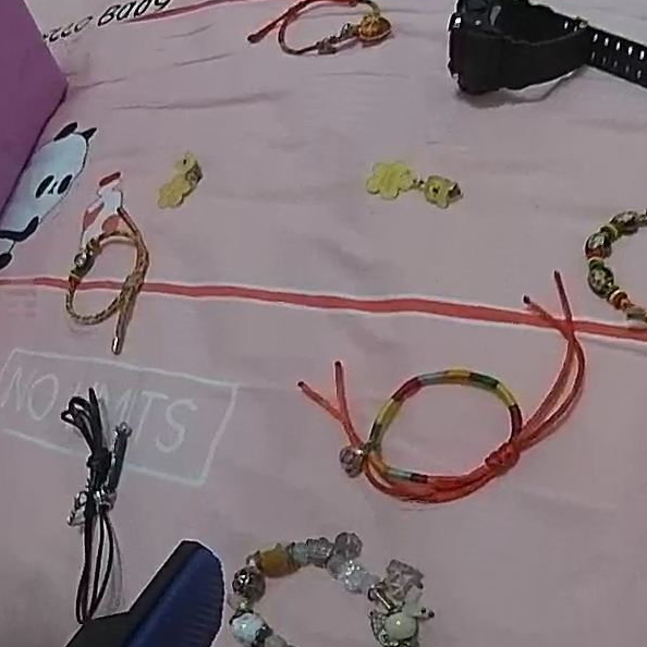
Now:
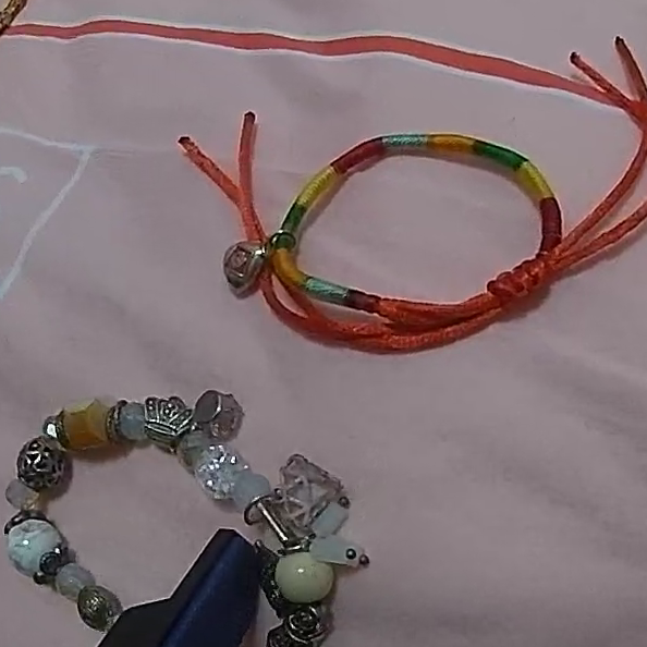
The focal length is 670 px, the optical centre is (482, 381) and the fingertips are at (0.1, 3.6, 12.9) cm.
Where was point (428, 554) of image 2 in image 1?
[468, 608]
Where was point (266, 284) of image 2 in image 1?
[366, 470]
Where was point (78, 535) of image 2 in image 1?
[273, 619]
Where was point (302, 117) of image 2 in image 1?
[367, 357]
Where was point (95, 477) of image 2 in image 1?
[279, 586]
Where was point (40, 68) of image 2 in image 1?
[179, 321]
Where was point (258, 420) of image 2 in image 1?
[370, 546]
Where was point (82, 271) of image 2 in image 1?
[251, 468]
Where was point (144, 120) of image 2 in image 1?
[268, 365]
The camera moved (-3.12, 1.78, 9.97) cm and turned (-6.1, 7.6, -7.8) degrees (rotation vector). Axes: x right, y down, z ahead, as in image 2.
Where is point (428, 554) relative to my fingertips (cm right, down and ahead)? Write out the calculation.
In image 1: (468, 608)
Lens distortion: small
Corrected for the turn = (468, 608) rotated by (6.1, -7.6, 7.8) degrees = (355, 524)
Shift in x = 355 - 428 = -73 px
Pixels from centre = 355 - 482 = -127 px
Depth = (focal length × move right - pixels from centre × move ahead) / shift = (670 × (-3.12) - (-127) × 9.97) / (-73) = (-2090.4 - (-1266.19)) / (-73) = -824.21 / (-73) = 11.3 cm
Right of the camera = (x - centre x) × depth / focal length = (428 - 482) × 11.3 / 670 = -0.9 cm
Down from the camera = (y - centre y) × depth / focal length = (554 - 381) × 11.3 / 670 = 2.9 cm
From the fingertips = (right, down, depth) - fingertips = (-0.9, 2.9, 11.3) - (0.1, 3.6, 12.9) = (-1.0, -0.7, -1.6) cm
Between the fingers? maybe
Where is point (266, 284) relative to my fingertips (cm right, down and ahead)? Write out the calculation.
In image 1: (366, 470)
Lens distortion: small
Corrected for the turn = (366, 470) rotated by (6.1, -7.6, 7.8) degrees = (267, 377)
Shift in y = 377 - 284 = 93 px
Pixels from centre = 377 - 381 = -4 px
Depth = (focal length × move down - pixels from centre × move ahead) / shift = (670 × 1.78 - (-4) × 9.97) / 93 = (1192.6 - (-39.88)) / 93 = 1232.48 / 93 = 13.3 cm
Right of the camera ≈ -4.5 cm
Down from the camera ≈ -2.0 cm
From the fingertips = (right, down, depth) - fingertips = (-4.5, -2.0, 13.3) - (0.1, 3.6, 12.9) = (-4.6, -5.6, 0.4) cm
Between the fingers? no
